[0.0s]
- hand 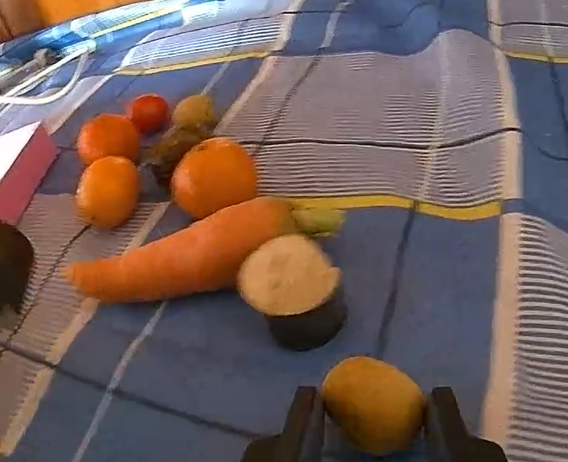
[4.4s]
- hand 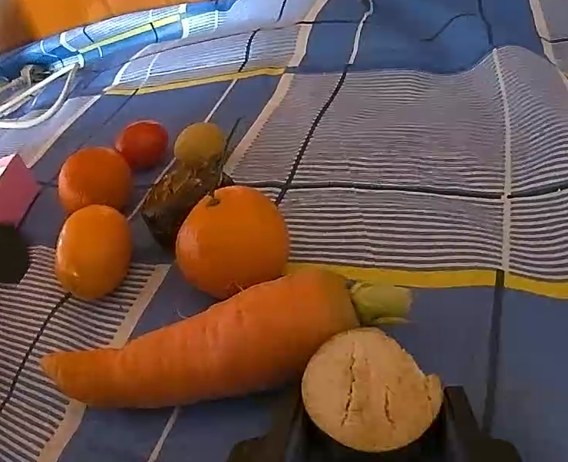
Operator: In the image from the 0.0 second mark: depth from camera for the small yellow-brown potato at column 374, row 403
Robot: About 111 mm.
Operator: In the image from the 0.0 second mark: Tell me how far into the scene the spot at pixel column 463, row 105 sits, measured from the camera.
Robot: About 227 mm.
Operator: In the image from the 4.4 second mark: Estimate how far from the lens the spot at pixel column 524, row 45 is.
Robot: About 237 mm.
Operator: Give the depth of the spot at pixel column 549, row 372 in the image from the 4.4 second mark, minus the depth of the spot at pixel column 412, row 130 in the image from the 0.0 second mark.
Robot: -121 mm.
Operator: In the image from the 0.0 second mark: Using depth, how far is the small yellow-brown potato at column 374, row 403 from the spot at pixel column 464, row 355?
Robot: About 41 mm.
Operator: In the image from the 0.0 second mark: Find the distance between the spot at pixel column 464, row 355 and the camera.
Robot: About 135 mm.
